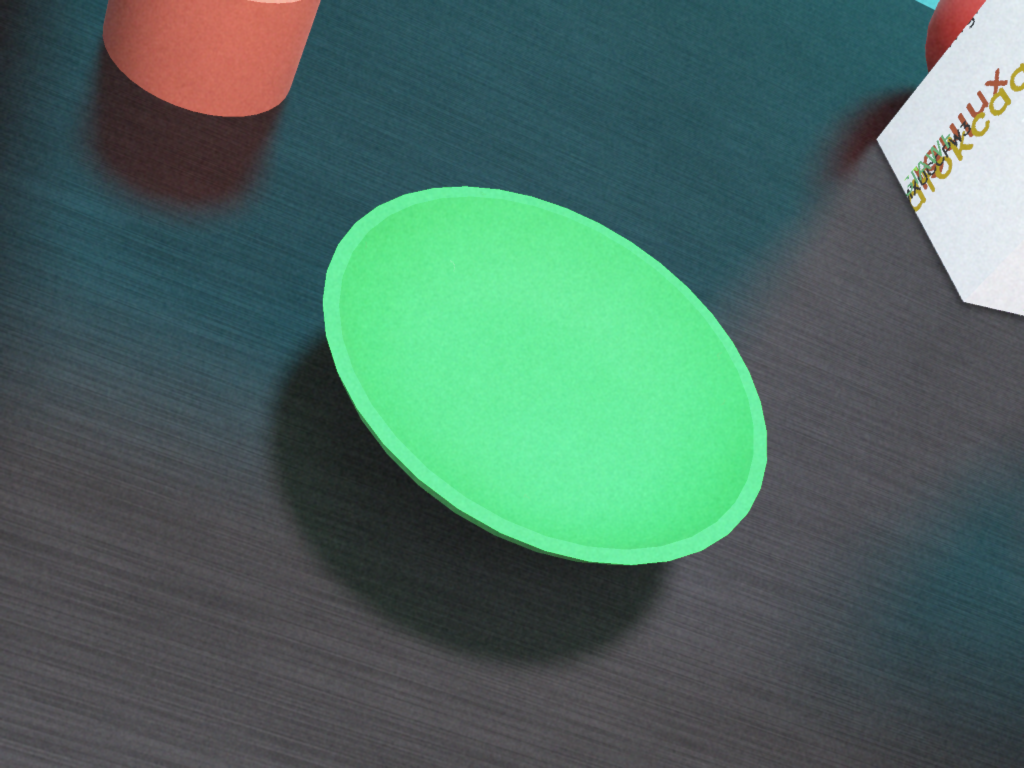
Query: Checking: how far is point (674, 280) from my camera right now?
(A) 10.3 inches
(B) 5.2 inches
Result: (A) 10.3 inches
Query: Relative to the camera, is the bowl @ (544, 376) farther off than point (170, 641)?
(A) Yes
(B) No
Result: (A) Yes
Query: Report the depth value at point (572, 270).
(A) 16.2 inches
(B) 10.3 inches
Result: (B) 10.3 inches
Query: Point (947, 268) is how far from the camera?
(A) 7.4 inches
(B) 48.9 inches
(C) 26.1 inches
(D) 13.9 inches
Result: (D) 13.9 inches
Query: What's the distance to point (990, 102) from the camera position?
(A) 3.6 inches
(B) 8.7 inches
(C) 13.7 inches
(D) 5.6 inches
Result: (C) 13.7 inches
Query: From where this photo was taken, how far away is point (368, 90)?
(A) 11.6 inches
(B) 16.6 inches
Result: (A) 11.6 inches
